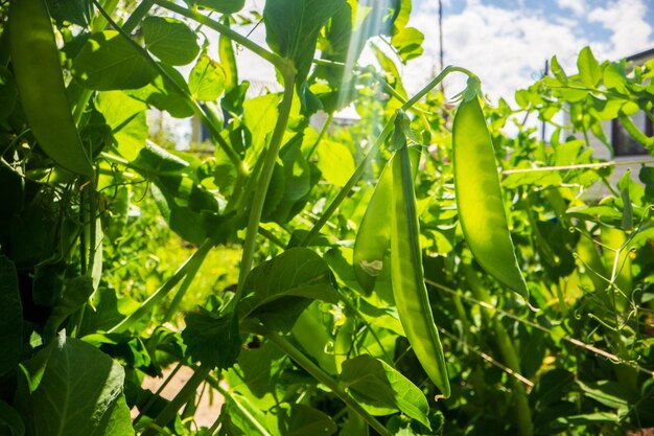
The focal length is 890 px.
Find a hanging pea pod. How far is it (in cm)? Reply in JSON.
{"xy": [412, 273], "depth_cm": 26.0}
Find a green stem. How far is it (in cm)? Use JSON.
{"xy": [265, 184], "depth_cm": 27.8}
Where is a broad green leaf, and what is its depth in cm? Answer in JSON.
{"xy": [287, 280], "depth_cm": 27.9}
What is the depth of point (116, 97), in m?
0.340
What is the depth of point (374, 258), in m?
0.292
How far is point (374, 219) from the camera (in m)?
0.285
